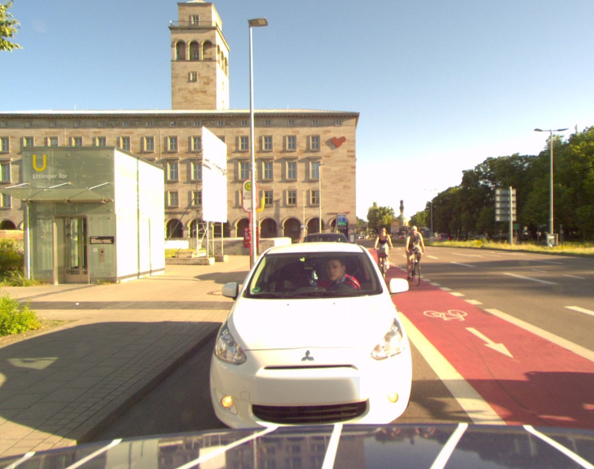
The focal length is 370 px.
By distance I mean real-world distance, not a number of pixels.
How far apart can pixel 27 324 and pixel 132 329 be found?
1435 millimetres

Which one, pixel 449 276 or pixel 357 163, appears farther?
pixel 357 163

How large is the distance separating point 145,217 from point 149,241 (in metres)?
0.93

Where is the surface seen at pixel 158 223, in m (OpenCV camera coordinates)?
(-5.21, -0.43, 14.97)

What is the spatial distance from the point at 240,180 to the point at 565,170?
47.5m

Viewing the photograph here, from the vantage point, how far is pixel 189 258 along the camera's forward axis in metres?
19.8

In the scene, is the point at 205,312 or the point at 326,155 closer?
the point at 205,312

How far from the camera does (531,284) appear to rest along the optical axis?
33.8 feet

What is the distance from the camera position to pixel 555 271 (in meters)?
13.2

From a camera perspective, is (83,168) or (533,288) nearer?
(533,288)

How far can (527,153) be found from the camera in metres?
70.1

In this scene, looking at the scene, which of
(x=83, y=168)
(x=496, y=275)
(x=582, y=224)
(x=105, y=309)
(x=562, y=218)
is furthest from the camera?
(x=562, y=218)

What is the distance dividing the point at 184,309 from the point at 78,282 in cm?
617

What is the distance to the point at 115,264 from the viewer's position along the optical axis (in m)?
12.1

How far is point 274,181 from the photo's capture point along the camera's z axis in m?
56.7

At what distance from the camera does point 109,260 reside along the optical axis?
12.1 meters

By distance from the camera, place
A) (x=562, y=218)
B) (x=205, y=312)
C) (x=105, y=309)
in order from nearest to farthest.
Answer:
(x=205, y=312) → (x=105, y=309) → (x=562, y=218)

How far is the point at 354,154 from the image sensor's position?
182 ft

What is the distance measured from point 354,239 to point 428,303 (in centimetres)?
4701

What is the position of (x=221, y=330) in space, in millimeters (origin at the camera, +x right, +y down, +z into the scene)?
(-621, 826, 3249)

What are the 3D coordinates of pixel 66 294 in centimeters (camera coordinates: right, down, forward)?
(-619, 165, 1089)

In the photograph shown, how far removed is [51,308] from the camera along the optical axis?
29.0 ft

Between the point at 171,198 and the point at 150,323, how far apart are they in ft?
177
